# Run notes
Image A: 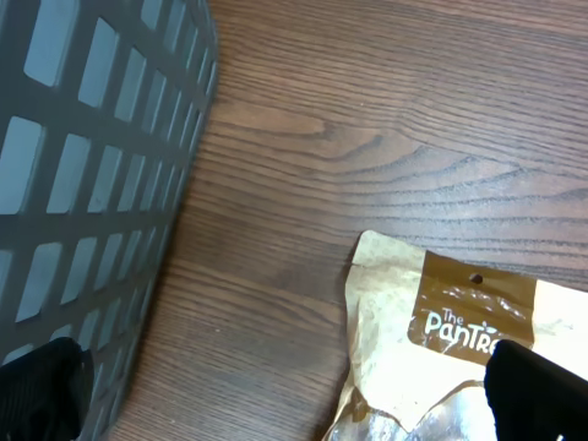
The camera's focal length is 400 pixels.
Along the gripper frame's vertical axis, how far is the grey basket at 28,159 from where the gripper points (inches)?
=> 1.5 in up.
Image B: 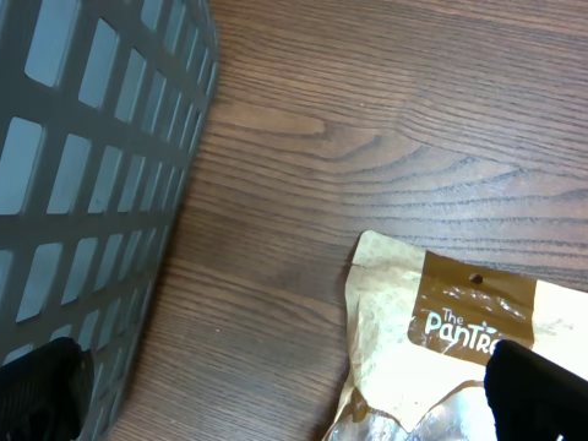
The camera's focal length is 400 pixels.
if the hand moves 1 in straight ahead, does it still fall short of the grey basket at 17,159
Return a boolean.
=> True
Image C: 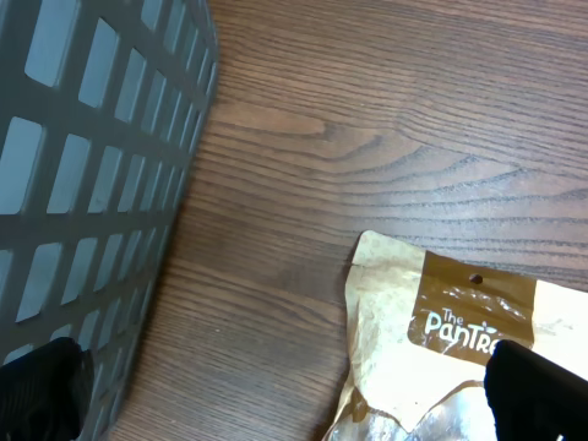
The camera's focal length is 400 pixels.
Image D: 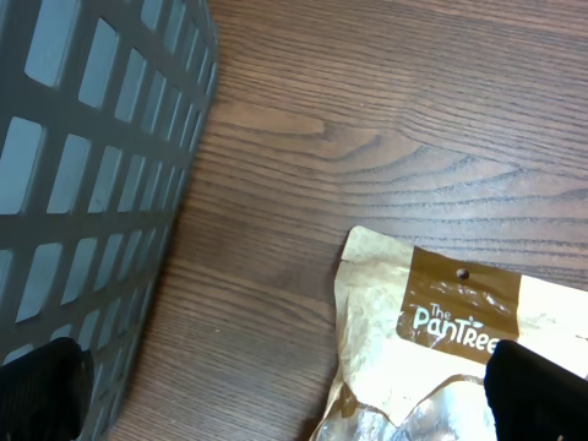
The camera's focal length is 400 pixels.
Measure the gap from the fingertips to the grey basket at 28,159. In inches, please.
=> 3.5 in.
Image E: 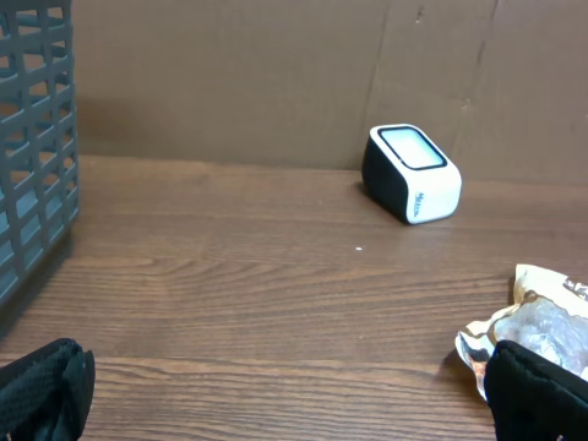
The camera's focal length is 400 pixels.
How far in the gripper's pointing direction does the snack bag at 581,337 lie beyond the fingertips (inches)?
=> 6.4 in.
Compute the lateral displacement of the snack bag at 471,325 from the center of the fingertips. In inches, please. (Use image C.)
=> 4.6 in to the right.
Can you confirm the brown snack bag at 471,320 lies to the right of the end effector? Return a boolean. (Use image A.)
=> True
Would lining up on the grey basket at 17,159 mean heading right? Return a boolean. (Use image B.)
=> False
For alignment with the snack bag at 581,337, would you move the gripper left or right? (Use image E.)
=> Right.
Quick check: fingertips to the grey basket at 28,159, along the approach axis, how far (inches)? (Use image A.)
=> 1.5 in.
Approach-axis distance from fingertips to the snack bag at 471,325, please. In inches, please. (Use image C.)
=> 4.5 in.
